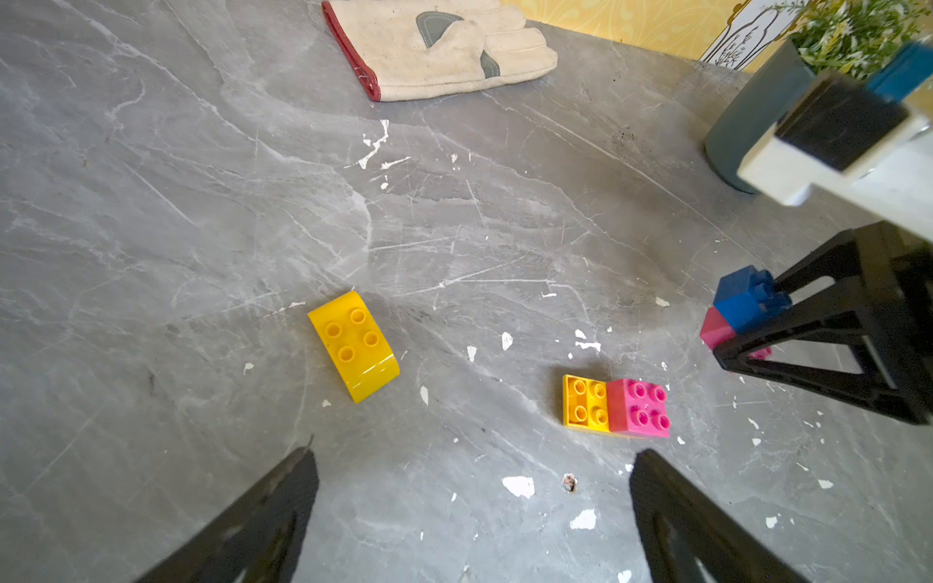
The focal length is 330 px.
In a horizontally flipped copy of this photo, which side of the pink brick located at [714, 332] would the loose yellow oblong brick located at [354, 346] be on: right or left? right
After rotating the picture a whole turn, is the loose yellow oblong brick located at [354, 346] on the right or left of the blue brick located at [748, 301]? left
